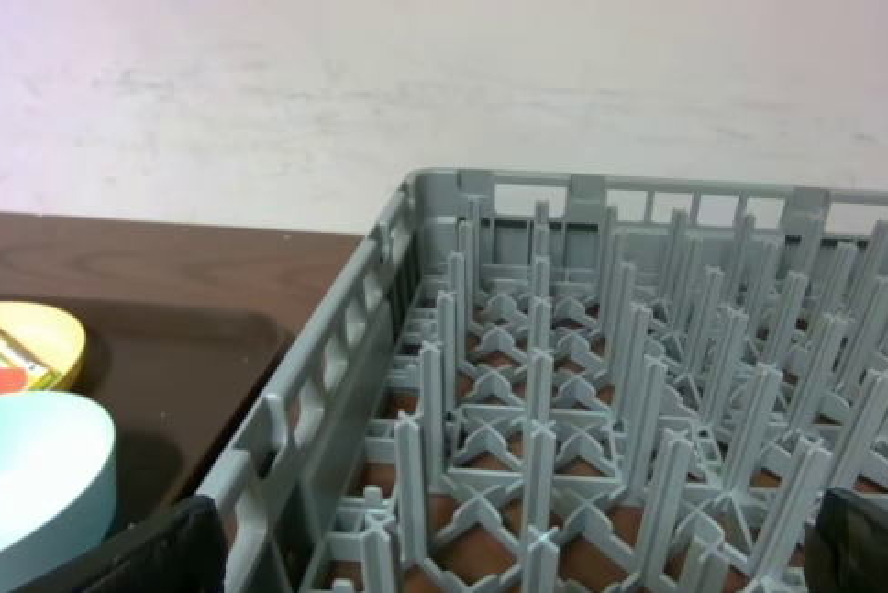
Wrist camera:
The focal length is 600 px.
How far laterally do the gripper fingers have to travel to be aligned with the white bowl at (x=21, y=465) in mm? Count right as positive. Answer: -250
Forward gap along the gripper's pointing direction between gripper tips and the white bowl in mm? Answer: 172
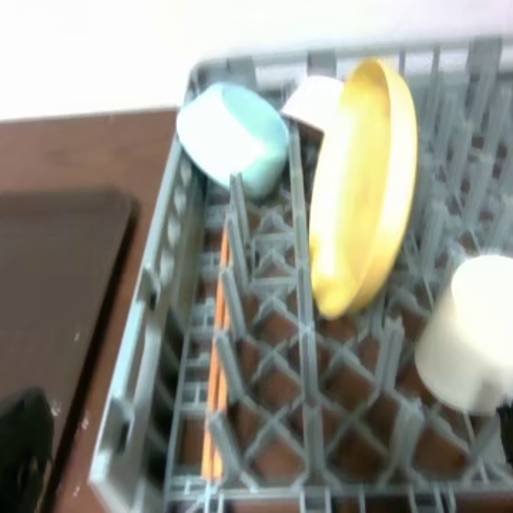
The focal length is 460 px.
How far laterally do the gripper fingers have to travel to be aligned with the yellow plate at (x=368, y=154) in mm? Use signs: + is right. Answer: 75
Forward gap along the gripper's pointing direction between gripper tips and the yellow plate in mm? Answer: 295
